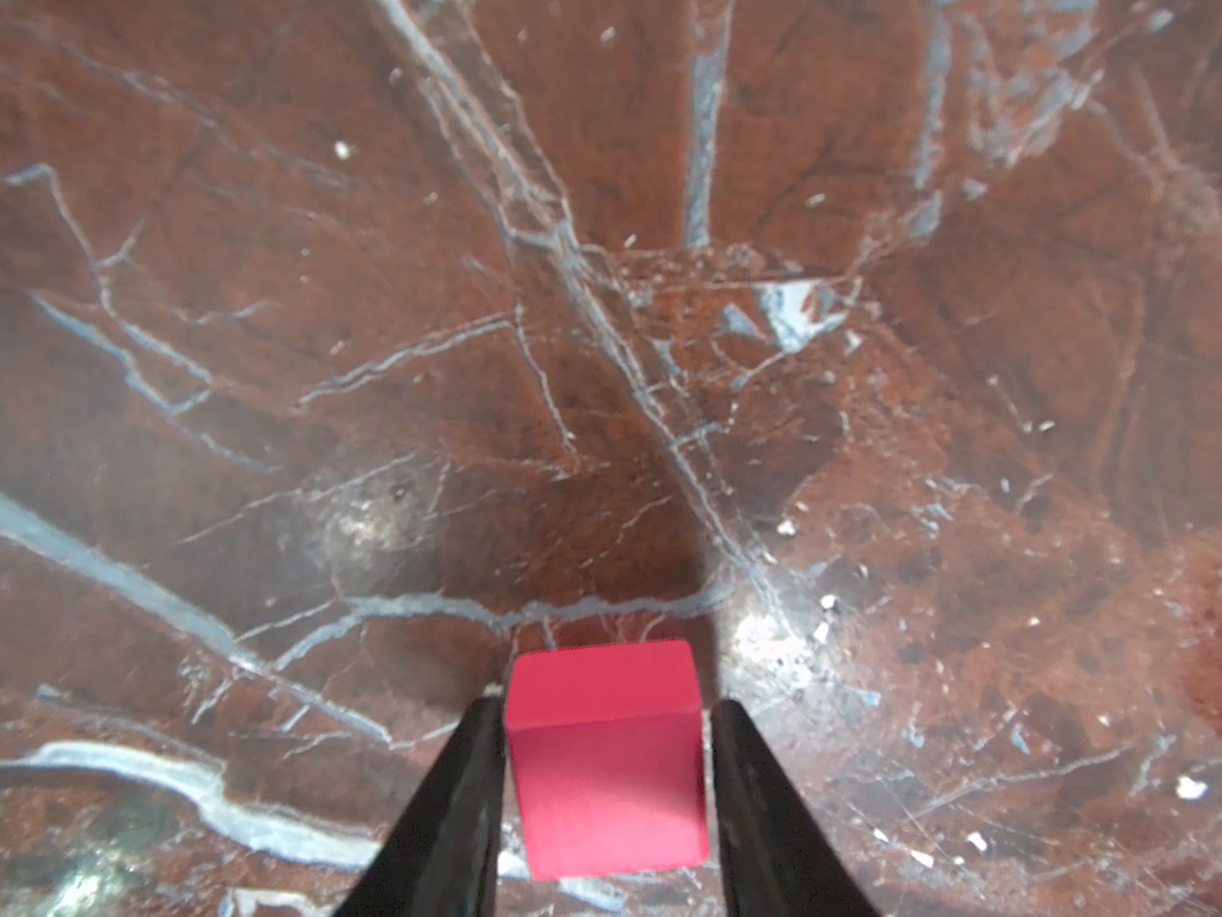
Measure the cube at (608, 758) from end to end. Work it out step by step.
True size ≈ 2.9 cm
Opposite edges: (512, 768), (702, 750)
Size in the image = √((702 − 512)² + (768 − 750)²) = 191 px
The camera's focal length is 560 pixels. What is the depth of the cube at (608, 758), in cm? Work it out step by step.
Depth = focal length × true size ÷ size in the image = 560 × 2.9 ÷ 191 = 8.5 cm
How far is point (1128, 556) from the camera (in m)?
0.095
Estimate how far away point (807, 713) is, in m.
0.103
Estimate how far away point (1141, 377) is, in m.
0.086
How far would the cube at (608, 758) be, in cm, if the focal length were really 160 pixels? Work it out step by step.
Depth = focal length × true size ÷ size in the image = 160 × 2.9 ÷ 191 = 2.4 cm
